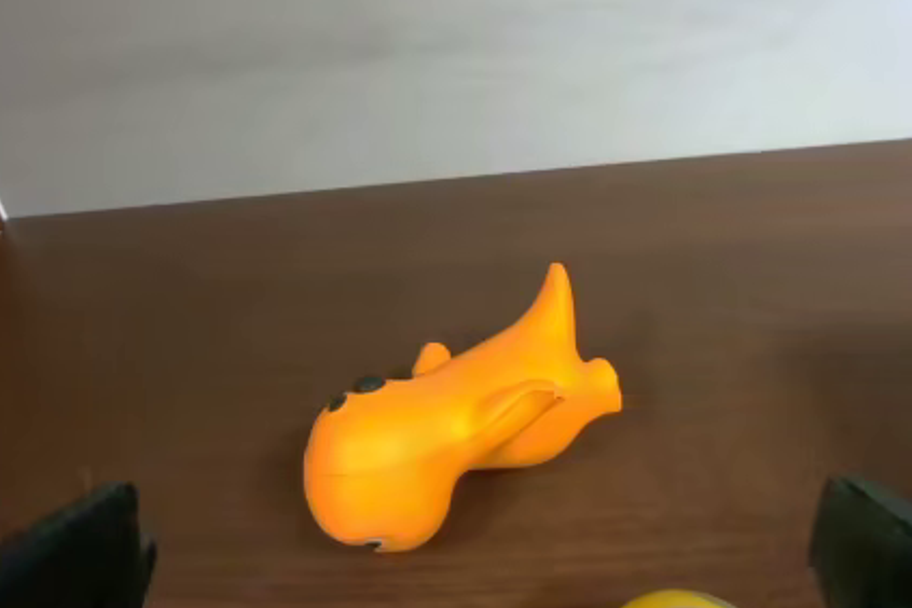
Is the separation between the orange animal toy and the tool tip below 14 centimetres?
no
